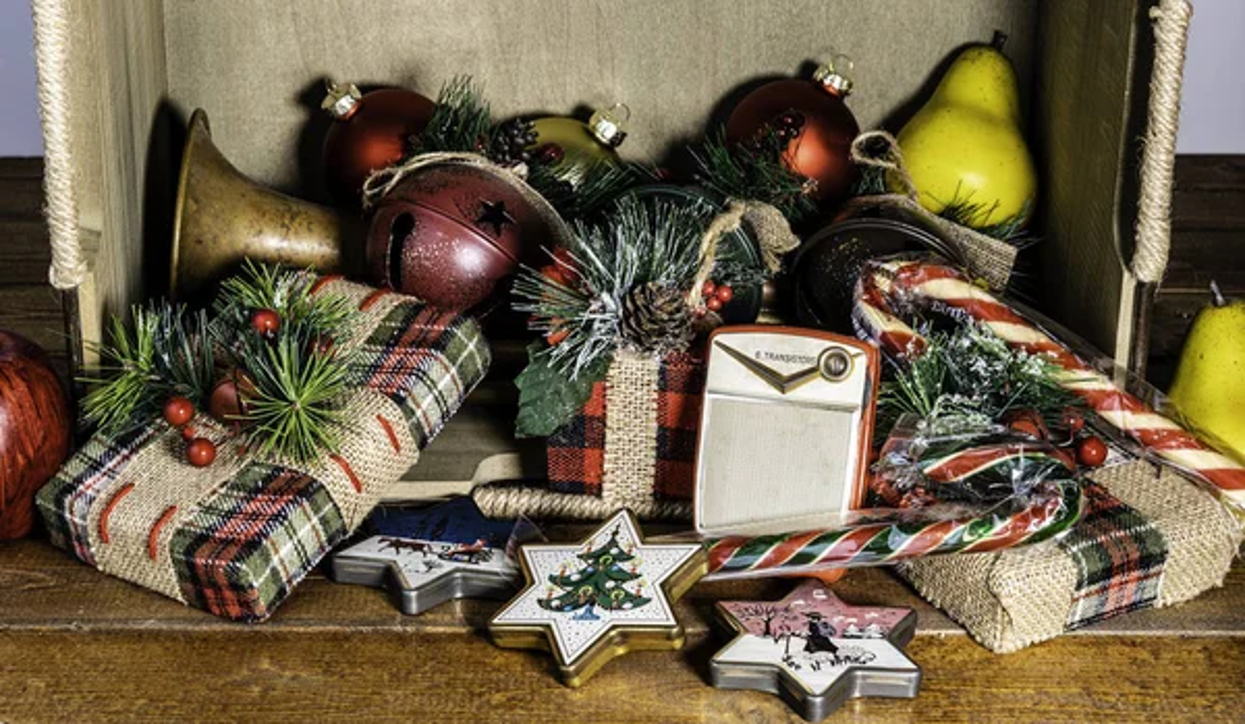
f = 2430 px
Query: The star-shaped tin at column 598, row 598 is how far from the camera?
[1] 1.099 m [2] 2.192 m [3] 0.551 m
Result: 1
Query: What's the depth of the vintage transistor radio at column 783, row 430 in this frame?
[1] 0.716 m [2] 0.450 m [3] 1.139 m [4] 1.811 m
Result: 3
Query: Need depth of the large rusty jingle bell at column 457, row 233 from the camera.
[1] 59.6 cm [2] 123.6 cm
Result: 2
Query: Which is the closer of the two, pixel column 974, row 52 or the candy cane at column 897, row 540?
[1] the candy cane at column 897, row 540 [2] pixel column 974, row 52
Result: 1
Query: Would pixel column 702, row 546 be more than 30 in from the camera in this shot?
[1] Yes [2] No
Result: 1
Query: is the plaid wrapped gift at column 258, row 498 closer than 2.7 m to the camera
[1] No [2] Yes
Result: 2
